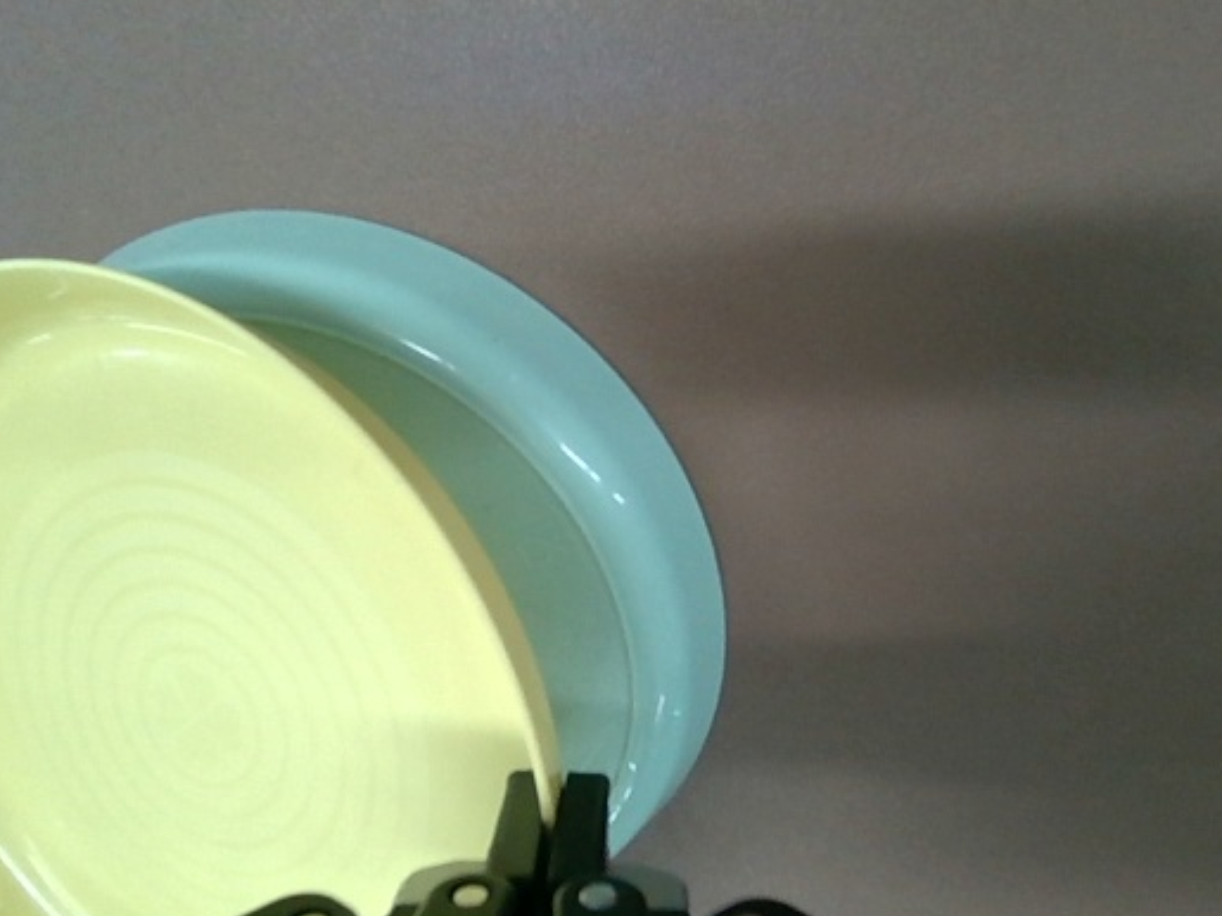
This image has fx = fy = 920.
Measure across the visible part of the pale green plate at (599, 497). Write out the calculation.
Actual size ~ 14.6 cm
Opposite edges: (267, 211), (712, 721)
Apparent size = sqrt((712 - 267)**2 + (721 - 211)**2) = 677 px
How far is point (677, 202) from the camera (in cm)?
17.4
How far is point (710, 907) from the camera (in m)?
0.24
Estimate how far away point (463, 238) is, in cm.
18.4
